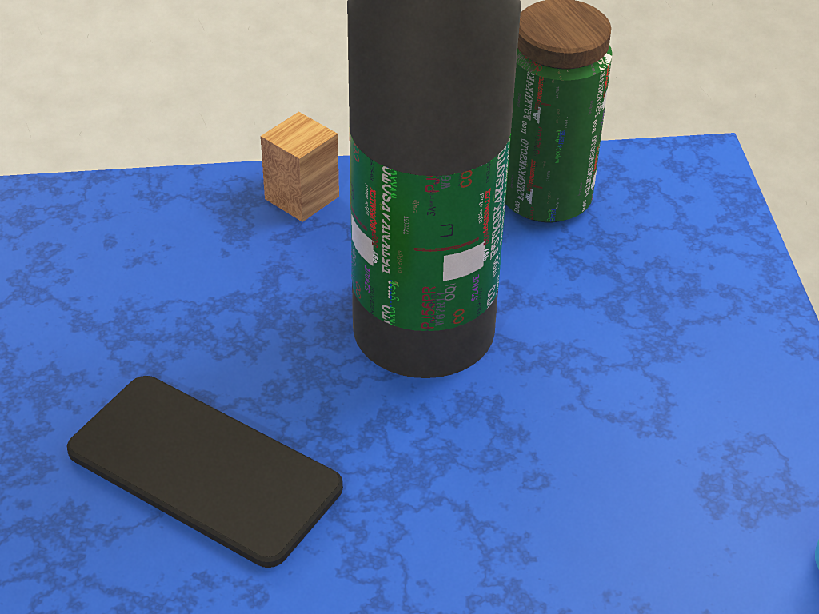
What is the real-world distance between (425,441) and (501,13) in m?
0.253

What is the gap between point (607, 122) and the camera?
2577 millimetres

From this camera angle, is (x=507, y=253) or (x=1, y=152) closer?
(x=507, y=253)

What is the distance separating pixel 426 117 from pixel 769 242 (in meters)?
0.326

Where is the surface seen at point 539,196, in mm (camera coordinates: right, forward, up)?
(85, 948, 72)

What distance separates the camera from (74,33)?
9.029 feet

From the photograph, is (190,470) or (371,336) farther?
(371,336)

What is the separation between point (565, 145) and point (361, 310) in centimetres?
17.5

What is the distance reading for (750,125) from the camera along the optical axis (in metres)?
2.577

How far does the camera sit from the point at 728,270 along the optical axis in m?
0.939

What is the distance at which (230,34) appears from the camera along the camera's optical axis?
9.042 feet

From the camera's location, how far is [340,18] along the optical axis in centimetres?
280.1

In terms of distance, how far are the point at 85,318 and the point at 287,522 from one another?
0.210 meters

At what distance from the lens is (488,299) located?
2.785ft

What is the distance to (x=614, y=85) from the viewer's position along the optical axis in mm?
2657

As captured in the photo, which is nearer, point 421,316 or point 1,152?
point 421,316

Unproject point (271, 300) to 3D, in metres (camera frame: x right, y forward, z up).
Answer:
(-0.087, 0.913, 0.004)

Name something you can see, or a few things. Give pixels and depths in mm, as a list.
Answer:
- phone (206,470): 804 mm
